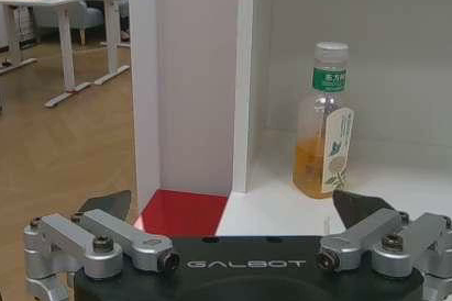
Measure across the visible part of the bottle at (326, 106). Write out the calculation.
True span ≈ 20.3 cm
Edges: (317, 197), (334, 41)
Span in pixels = √((334 − 317)² + (197 − 41)²) = 157 px
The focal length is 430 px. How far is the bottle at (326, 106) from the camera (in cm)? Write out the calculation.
Depth = focal length × true span / span in pixels = 430 × 20.3 / 157 = 55.6 cm
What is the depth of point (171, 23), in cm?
79.1
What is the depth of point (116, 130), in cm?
267.5
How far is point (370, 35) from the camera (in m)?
0.71
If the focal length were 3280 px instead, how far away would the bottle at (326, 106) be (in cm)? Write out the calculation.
Depth = focal length × true span / span in pixels = 3280 × 20.3 / 157 = 424.1 cm
